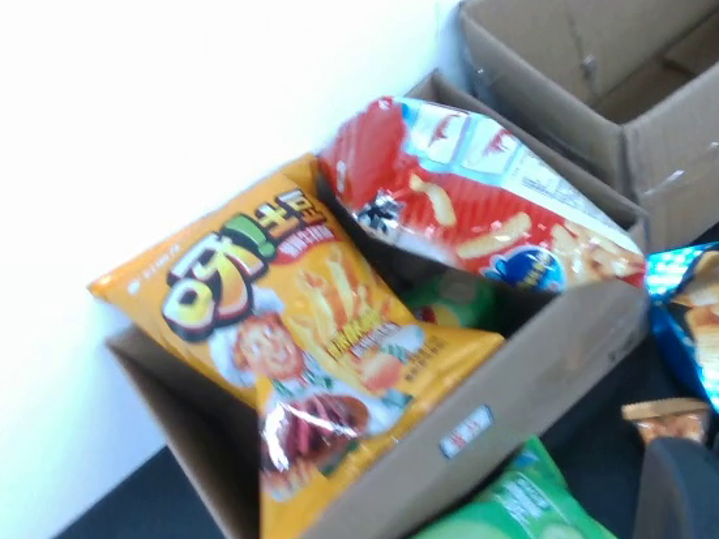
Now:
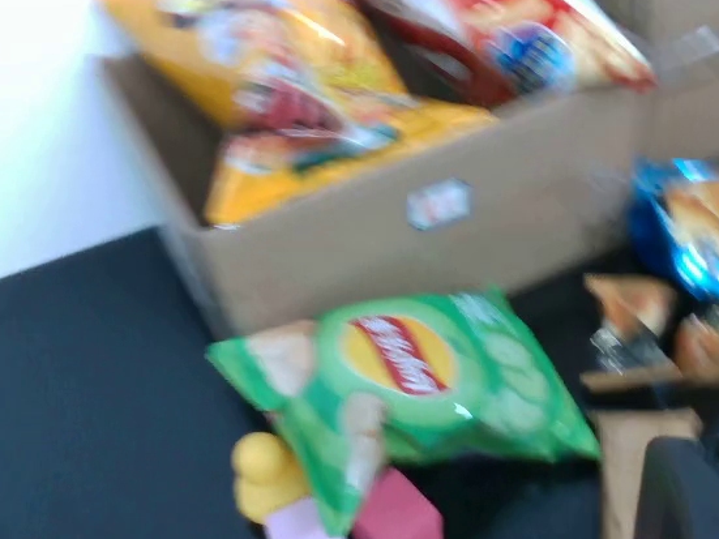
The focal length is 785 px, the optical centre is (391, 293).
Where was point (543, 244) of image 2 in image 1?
[570, 387]
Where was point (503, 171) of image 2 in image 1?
[517, 377]
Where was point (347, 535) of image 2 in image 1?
out of view
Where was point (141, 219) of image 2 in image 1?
hidden
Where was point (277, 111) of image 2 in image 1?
[293, 434]
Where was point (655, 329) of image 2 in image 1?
hidden
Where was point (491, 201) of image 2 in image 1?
[512, 399]
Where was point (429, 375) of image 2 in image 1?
out of view
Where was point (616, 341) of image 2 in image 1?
hidden
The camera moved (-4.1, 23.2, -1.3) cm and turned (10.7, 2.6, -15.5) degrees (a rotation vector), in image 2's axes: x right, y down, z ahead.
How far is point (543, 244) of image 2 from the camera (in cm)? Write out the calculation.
Match in image 1: (570, 387)
Lens distortion: small
Corrected for the turn = (570, 387) rotated by (-10.7, -2.6, 15.5) degrees = (488, 580)
Shift in y = 580 - 244 = 336 px
Pixels from centre = 580 - 293 = 287 px
Depth = (focal length * move down - pixels from centre * move ahead) / shift = (785 * 23.2 - 287 * (-1.3)) / 336 = (18212 - (-373.1)) / 336 = 18585.1 / 336 = 55.3 cm
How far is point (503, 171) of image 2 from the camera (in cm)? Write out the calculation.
Match in image 1: (517, 377)
Lens distortion: small
Corrected for the turn = (517, 377) rotated by (-10.7, -2.6, 15.5) degrees = (437, 555)
Shift in y = 555 - 171 = 384 px
Pixels from centre = 555 - 293 = 262 px
Depth = (focal length * move down - pixels from centre * move ahead) / shift = (785 * 23.2 - 262 * (-1.3)) / 384 = (18212 - (-340.6)) / 384 = 18552.6 / 384 = 48.3 cm
